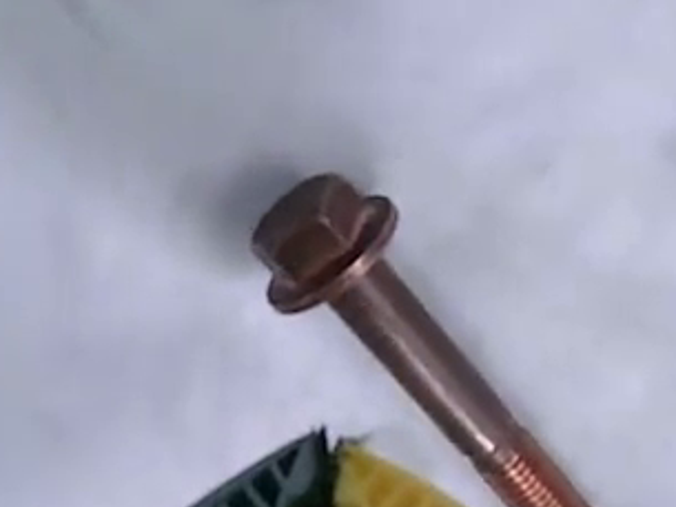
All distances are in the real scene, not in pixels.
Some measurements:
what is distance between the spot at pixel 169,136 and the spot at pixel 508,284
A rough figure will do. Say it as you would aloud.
Five centimetres
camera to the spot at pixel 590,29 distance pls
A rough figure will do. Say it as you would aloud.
Thirteen centimetres
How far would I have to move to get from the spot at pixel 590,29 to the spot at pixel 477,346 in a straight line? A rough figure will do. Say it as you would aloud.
Five centimetres
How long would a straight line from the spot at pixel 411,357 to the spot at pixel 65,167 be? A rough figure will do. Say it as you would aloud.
Five centimetres
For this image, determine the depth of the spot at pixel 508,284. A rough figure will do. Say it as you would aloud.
Fourteen centimetres
